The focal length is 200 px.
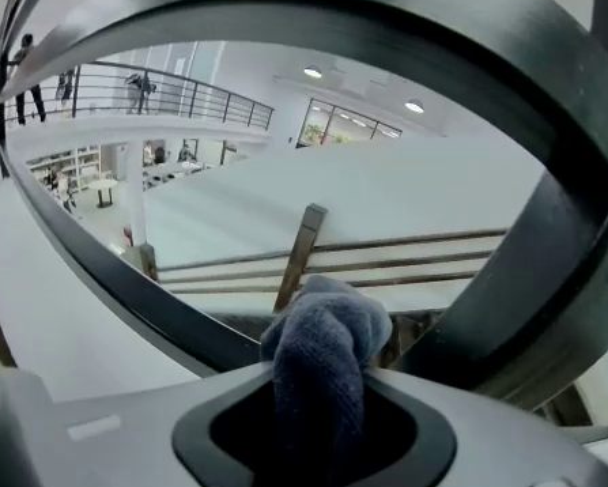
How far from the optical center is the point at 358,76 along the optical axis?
442.6cm

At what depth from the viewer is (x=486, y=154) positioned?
3.408ft

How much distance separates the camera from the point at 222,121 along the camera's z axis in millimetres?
5148

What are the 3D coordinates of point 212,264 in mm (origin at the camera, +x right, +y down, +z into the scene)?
(-977, 214, 2118)

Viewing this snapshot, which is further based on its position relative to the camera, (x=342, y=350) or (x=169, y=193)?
(x=169, y=193)

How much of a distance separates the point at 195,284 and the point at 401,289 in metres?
2.29

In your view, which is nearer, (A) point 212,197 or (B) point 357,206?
(B) point 357,206

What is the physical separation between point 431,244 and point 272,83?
770.3cm

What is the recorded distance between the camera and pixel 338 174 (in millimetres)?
1439

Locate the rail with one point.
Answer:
(112, 276)

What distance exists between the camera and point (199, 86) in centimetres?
397.3

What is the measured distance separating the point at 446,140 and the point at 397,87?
18.042 feet

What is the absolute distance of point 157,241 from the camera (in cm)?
239.8

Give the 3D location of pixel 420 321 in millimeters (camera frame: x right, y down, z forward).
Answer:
(946, 626, 1441)

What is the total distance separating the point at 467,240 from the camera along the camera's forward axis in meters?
1.24

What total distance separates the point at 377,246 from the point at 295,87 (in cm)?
739.0

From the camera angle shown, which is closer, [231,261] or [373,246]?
[373,246]

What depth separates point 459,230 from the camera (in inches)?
48.98

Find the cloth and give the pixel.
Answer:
(324,336)
